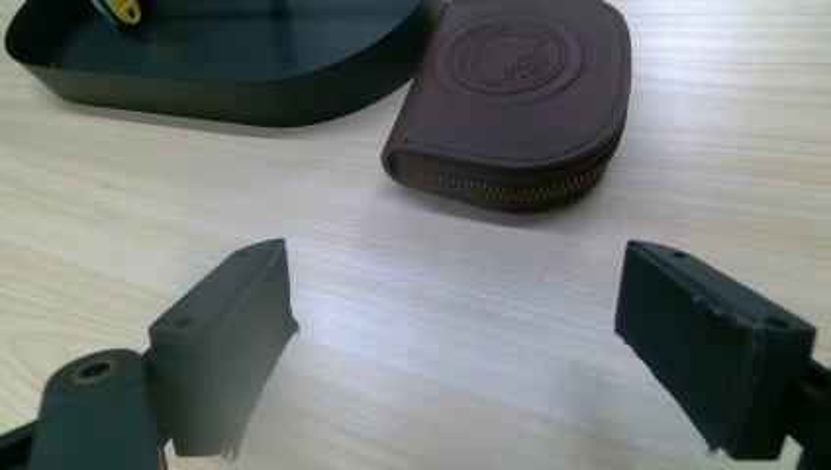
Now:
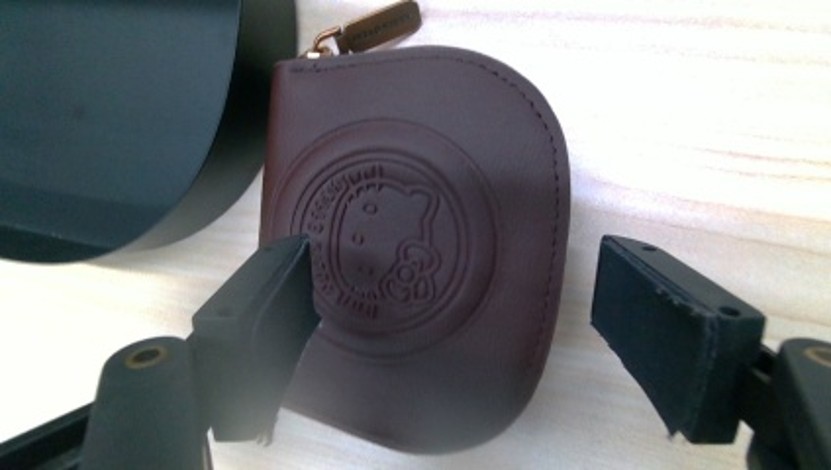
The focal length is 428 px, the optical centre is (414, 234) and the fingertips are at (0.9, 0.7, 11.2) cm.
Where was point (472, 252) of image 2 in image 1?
[569, 59]
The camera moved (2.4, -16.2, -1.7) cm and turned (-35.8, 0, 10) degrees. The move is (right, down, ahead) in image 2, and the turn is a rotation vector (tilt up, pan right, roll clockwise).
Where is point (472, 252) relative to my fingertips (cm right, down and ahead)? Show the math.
Same point in image 1: (569, 59)
Lens distortion: small
Corrected for the turn = (569, 59) rotated by (35.8, 0, -10) degrees = (597, -512)
Disparity in y = -512 - 252 = -764 px
Pixels from centre = -512 - 234 = -746 px
Depth = (focal length * move down - pixels from centre * move ahead) / disparity = (428 * (-16.2) - (-746) * (-1.7)) / (-764) = (-6933.6 - 1268.2) / (-764) = -8201.8 / (-764) = 10.7 cm
Right of the camera = (x - centre x) * depth / focal length = (472 - 414) * 10.7 / 428 = 1.4 cm
Down from the camera = (y - centre y) * depth / focal length = (252 - 234) * 10.7 / 428 = 0.5 cm
Offset = (right, down, depth) - fingertips = (1.4, 0.5, 10.7) - (0.9, 0.7, 11.2) = (0.5, -0.2, -0.5) cm
Between the fingers? yes
